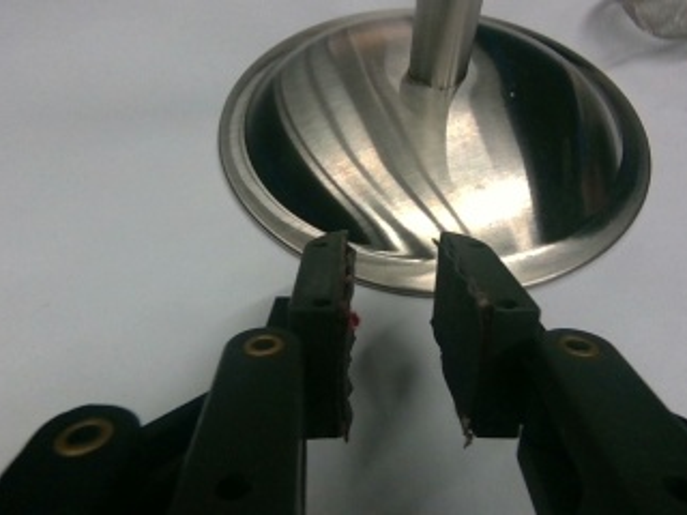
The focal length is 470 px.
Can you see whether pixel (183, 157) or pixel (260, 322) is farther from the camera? pixel (183, 157)
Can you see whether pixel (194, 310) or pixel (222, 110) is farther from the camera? pixel (222, 110)
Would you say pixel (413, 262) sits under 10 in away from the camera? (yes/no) yes
